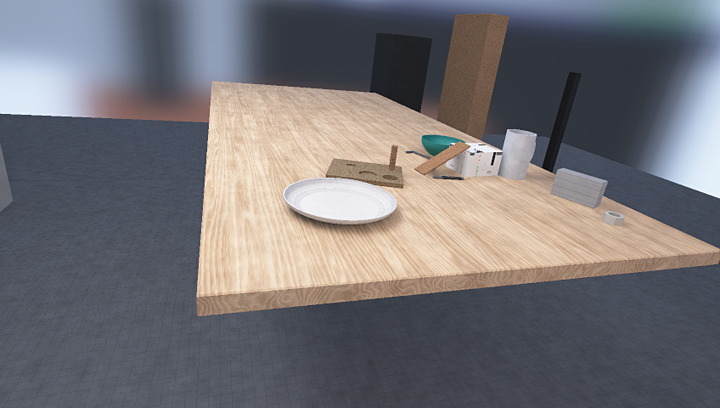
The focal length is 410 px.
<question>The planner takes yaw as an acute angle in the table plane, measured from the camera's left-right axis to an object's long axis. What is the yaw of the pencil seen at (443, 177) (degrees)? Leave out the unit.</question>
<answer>9</answer>
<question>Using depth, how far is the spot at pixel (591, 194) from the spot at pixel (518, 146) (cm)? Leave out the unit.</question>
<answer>19.6</answer>
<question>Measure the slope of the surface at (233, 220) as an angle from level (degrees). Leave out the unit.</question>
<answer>0</answer>
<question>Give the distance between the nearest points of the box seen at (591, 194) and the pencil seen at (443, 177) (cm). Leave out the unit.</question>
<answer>18.1</answer>
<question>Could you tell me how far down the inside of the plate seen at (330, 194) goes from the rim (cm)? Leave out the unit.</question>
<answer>1.8</answer>
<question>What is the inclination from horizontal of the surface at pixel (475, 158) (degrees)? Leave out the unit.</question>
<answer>90</answer>
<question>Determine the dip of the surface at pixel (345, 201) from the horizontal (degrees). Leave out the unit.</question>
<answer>0</answer>
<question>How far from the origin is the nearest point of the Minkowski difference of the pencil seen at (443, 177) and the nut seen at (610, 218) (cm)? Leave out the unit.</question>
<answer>28.0</answer>
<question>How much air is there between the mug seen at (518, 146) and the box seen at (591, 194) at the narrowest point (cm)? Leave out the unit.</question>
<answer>8.7</answer>
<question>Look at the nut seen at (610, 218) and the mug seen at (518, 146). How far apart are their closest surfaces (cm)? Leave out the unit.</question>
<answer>22.9</answer>
